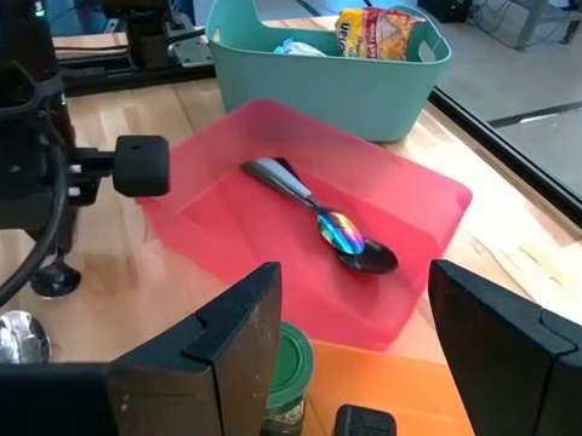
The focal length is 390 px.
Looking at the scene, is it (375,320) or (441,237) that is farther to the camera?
(441,237)

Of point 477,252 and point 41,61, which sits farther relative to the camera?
point 477,252

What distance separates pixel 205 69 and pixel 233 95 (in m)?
0.17

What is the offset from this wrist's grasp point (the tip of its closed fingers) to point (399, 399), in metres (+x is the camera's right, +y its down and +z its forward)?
(0.057, 0.113, 0.171)

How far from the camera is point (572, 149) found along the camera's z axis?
2011 mm

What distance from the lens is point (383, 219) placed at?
16.19 inches

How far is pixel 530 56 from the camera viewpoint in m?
2.82

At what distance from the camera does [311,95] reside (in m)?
0.44

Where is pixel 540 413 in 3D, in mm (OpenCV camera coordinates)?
(39, 31, 58)

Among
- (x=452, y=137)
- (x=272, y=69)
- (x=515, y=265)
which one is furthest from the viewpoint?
(x=452, y=137)

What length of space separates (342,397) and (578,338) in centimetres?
25.1

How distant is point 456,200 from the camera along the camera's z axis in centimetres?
36.3

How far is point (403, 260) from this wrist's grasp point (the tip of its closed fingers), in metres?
0.28

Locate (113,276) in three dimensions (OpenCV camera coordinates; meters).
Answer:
(-0.151, 0.050, 0.351)

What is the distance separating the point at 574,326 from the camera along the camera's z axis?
0.06 m

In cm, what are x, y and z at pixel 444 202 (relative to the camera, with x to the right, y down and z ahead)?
(14.9, -1.5, 37.2)

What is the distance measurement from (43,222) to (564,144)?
246.9 cm

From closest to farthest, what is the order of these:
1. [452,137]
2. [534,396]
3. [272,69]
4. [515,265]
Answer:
[534,396] → [515,265] → [272,69] → [452,137]

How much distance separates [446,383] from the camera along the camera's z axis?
24.6 cm

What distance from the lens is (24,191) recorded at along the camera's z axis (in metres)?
0.23

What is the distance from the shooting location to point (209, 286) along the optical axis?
348 mm

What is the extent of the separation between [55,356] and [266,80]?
0.31 metres

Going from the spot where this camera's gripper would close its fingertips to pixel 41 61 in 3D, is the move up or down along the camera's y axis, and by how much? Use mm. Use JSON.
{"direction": "up", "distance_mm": 115}

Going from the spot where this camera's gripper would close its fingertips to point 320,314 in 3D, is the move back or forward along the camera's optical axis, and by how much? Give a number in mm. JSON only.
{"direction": "forward", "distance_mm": 223}

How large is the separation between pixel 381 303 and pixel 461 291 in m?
0.27

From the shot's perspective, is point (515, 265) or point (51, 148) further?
point (515, 265)

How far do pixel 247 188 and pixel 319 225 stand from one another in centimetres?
9.7
